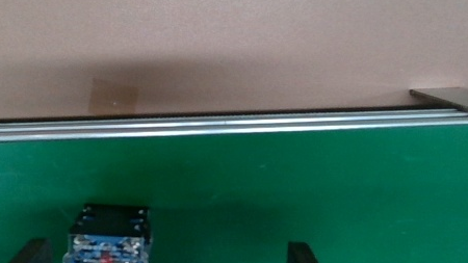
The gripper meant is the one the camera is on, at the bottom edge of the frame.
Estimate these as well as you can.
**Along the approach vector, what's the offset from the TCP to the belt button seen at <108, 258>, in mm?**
12 mm

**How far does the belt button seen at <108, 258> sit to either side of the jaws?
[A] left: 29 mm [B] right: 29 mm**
[A]

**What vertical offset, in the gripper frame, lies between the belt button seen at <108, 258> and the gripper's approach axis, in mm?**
down: 9 mm

